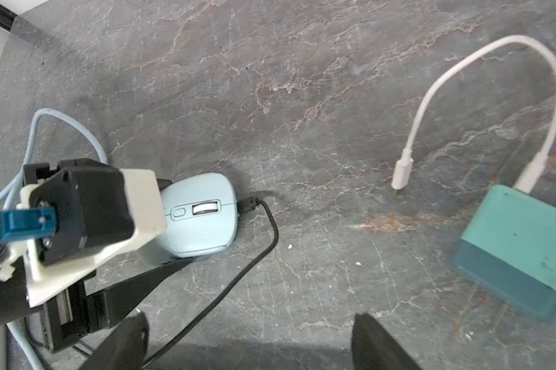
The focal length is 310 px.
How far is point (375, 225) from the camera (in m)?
0.199
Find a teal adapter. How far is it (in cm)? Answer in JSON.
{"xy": [524, 244], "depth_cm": 14.2}
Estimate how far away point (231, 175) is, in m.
0.264
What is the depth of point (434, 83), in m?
0.197
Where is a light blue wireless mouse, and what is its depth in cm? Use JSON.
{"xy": [200, 198], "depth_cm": 23.4}
